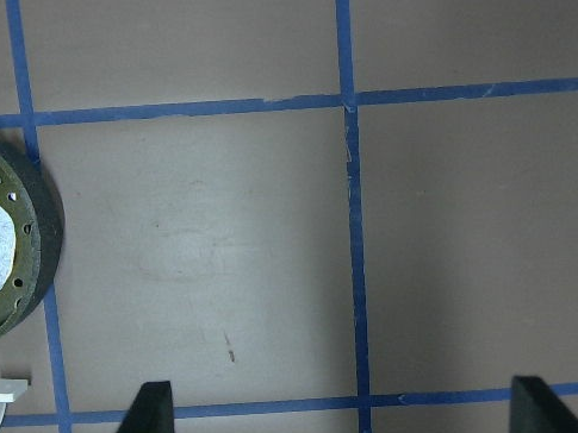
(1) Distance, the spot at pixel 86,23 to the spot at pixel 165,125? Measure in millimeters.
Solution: 93
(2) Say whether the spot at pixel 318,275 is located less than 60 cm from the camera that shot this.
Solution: Yes.
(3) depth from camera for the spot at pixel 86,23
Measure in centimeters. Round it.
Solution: 40
